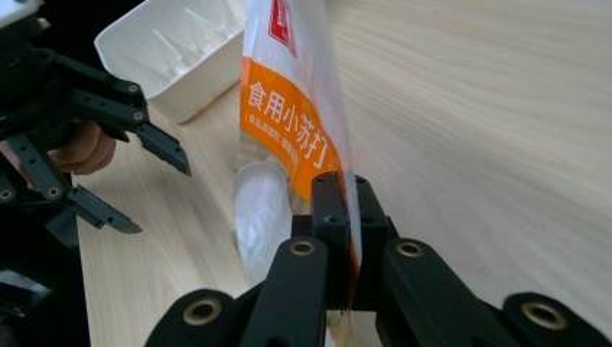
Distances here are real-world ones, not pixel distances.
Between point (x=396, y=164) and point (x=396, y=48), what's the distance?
0.138 m
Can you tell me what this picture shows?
A black gripper holds a white and orange bag with Chinese writing over a pale wood-grain table, with a second black gripper and a white plastic tray off to the left.
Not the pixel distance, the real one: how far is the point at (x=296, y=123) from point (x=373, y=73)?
0.190 m
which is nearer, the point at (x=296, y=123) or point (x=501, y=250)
The point at (x=296, y=123)
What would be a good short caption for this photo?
Gripper holding a baking soda bag
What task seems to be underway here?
Picking up or moving a bag
